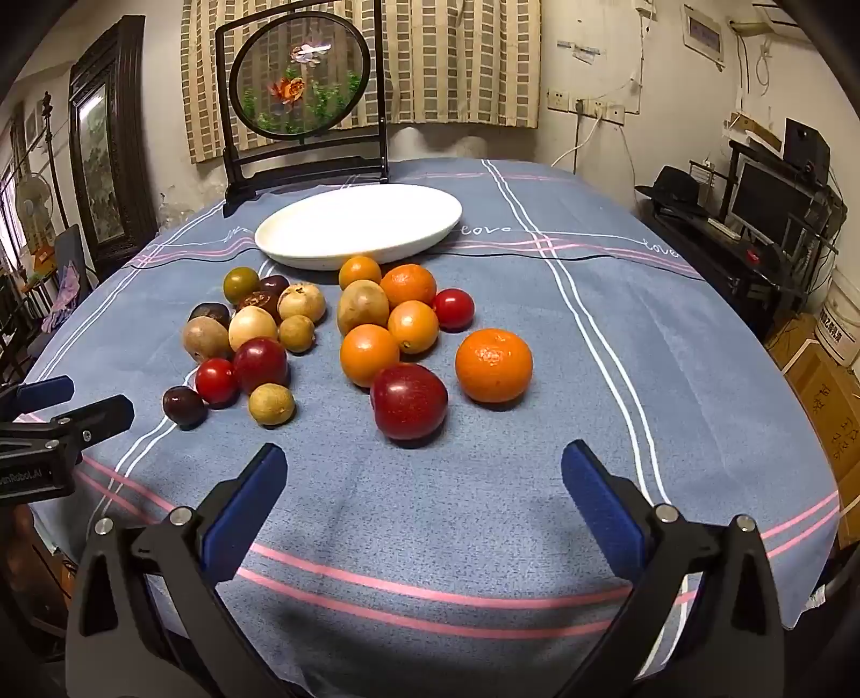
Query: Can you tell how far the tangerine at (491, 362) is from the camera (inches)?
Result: around 6.9 in
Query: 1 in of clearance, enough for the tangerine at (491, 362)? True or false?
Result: false
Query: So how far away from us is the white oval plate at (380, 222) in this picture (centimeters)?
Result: around 41.2 cm
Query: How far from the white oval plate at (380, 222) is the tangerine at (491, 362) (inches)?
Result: around 12.2 in
